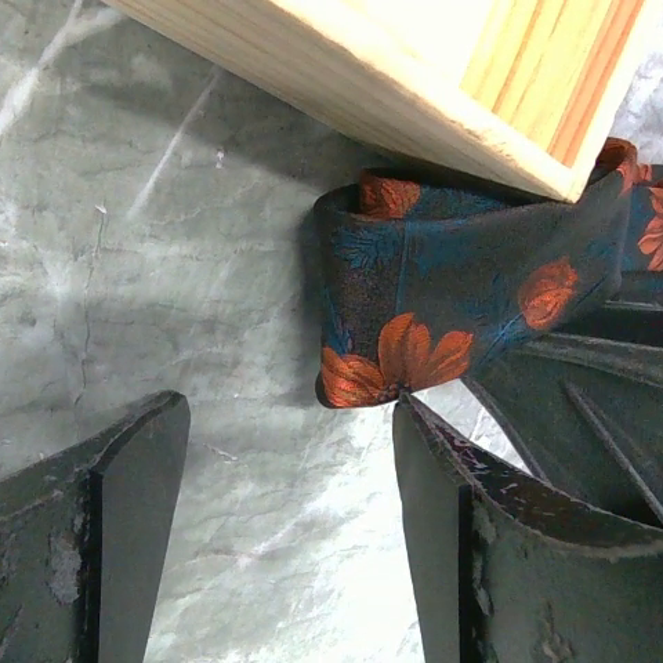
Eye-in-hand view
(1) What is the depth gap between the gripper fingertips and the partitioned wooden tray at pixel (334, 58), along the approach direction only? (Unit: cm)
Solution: 1.5 centimeters
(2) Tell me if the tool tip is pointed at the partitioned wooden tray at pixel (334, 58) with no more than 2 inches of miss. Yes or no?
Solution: No
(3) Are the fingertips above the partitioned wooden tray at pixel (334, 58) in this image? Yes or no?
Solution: No
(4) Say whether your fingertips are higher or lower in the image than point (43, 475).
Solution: Higher
